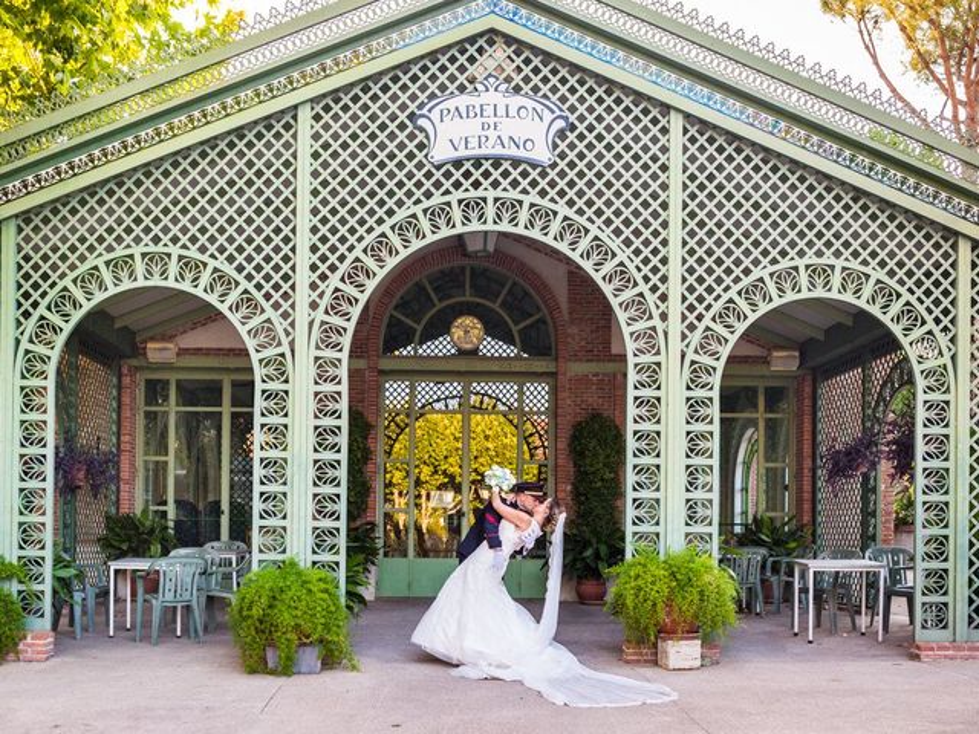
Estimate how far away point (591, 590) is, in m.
14.805
